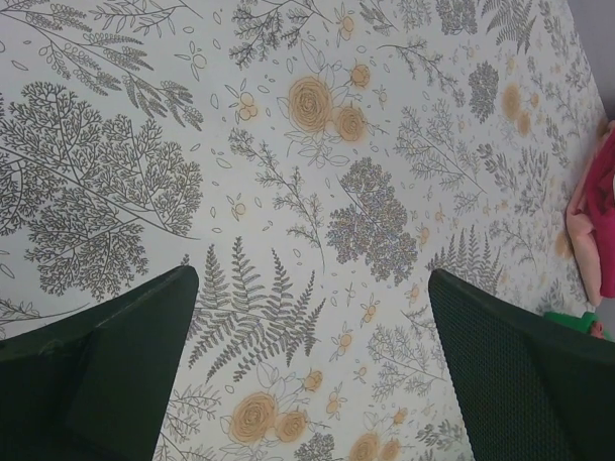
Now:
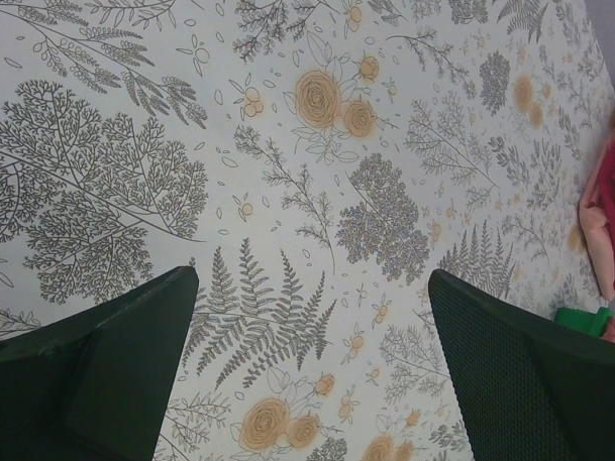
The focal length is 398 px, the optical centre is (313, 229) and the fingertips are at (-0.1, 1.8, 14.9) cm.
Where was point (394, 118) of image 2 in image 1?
[384, 124]
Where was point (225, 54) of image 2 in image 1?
[222, 61]
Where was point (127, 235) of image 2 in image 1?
[124, 231]
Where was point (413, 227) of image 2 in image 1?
[402, 230]
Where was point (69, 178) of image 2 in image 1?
[69, 175]
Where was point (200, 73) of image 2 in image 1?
[197, 77]
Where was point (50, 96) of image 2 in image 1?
[54, 97]
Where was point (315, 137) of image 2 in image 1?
[307, 141]
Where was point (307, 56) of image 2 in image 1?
[300, 64]
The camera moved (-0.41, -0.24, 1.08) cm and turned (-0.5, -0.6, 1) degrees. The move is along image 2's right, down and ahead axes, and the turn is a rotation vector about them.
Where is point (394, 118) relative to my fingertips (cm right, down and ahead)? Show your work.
Match in image 1: (384, 124)
Lens distortion: small
Corrected for the turn = (384, 124) rotated by (0.5, 0.6, -1) degrees = (387, 119)
Parallax in x = 387 - 394 = -7 px, too small to triangulate
Depth by eye ≈ 32.4 cm
Right of the camera = (x - centre x) * depth / focal length = (394 - 313) * 32.4 / 398 = 6.6 cm
Down from the camera = (y - centre y) * depth / focal length = (118 - 229) * 32.4 / 398 = -9.0 cm
From the fingertips = (right, down, depth) - fingertips = (6.6, -9.0, 32.4) - (-0.1, 1.8, 14.9) = (6.7, -10.8, 17.5) cm
Would closing now pinch that exact spot? no
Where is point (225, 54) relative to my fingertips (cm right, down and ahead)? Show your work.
Match in image 1: (222, 61)
Lens distortion: small
Corrected for the turn = (222, 61) rotated by (0.5, 0.6, -1) degrees = (223, 59)
Parallax in y = 59 - 54 = 5 px, too small to triangulate
Depth by eye ≈ 23.3 cm
Right of the camera = (x - centre x) * depth / focal length = (225 - 313) * 23.3 / 398 = -5.2 cm
Down from the camera = (y - centre y) * depth / focal length = (54 - 229) * 23.3 / 398 = -10.2 cm
From the fingertips = (right, down, depth) - fingertips = (-5.2, -10.2, 23.3) - (-0.1, 1.8, 14.9) = (-5.1, -12.0, 8.4) cm
Would closing now pinch that exact spot? no
